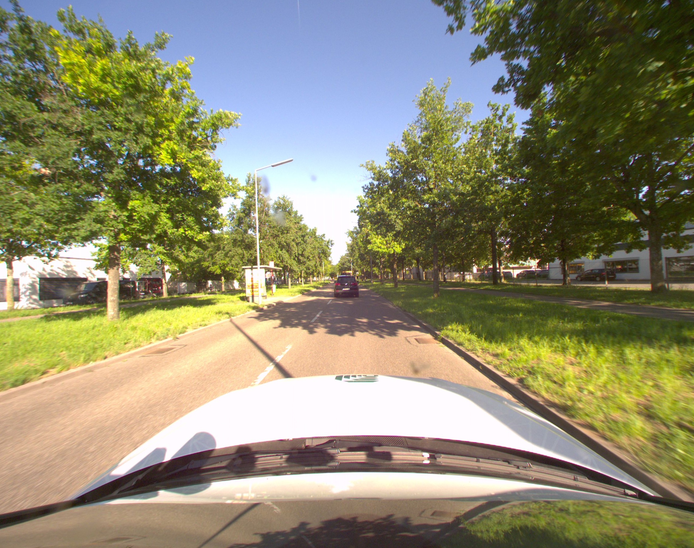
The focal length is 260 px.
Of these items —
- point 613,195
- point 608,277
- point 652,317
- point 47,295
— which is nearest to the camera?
point 652,317

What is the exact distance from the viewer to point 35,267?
2314 centimetres

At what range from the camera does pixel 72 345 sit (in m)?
6.00

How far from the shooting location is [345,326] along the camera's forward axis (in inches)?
325

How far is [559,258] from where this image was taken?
64.2 feet

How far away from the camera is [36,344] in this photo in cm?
655

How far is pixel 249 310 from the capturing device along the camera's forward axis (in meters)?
13.2

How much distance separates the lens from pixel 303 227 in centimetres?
3299

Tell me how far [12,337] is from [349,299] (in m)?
14.2

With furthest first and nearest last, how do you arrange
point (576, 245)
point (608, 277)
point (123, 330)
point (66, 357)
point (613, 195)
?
point (576, 245)
point (608, 277)
point (613, 195)
point (123, 330)
point (66, 357)

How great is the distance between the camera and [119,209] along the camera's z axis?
8755 mm

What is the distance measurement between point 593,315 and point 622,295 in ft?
20.6

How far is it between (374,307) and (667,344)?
9768mm

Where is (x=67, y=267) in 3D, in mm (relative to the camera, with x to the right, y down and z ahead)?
(-26406, -565, 25692)

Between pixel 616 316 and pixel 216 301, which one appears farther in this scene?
pixel 216 301

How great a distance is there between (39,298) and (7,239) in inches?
964

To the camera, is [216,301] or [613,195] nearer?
[613,195]

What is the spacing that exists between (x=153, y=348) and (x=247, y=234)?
54.1ft

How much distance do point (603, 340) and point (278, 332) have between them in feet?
24.1

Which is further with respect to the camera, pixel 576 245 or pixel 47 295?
pixel 47 295

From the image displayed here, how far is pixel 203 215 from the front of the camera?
977 cm

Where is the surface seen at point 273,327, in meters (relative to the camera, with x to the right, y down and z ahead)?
(-2.38, 1.71, 8.61)

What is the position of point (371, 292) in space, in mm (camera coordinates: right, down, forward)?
(2402, 1783, 26429)
